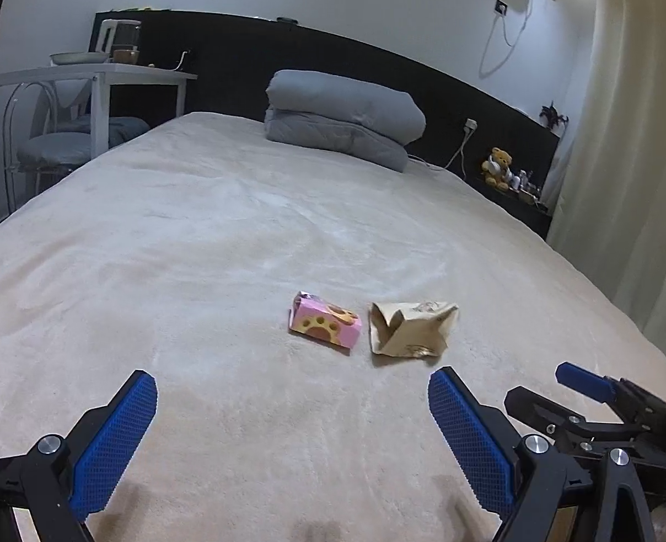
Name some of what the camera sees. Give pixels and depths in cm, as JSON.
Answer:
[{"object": "cream blanket", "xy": [183, 242], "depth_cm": 37.8}, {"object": "pink paw-print box", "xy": [325, 329], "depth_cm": 29.2}, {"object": "crumpled brown paper bag", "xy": [410, 329], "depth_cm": 29.2}]

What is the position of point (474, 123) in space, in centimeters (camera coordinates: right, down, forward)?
(86.1, -86.8, 176.7)

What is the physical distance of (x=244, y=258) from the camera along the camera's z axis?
0.383m

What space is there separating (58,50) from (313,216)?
5.460 feet

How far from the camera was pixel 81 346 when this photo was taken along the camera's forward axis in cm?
19.7

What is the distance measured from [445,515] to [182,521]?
0.163m

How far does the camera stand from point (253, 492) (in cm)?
15.4

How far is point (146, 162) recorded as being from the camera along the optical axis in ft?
2.052

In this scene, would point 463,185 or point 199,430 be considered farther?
point 463,185

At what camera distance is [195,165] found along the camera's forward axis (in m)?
0.681

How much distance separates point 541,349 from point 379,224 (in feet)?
1.193

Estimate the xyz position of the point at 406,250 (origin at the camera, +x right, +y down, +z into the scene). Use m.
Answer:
(0.120, -0.034, 0.547)

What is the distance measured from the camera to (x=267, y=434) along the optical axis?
0.194 m

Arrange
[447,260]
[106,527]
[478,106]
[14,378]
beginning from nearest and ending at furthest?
[106,527]
[14,378]
[447,260]
[478,106]

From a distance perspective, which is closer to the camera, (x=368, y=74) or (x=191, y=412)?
(x=191, y=412)

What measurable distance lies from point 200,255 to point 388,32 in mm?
1831

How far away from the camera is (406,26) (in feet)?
5.052

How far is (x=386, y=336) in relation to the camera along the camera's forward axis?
0.979ft
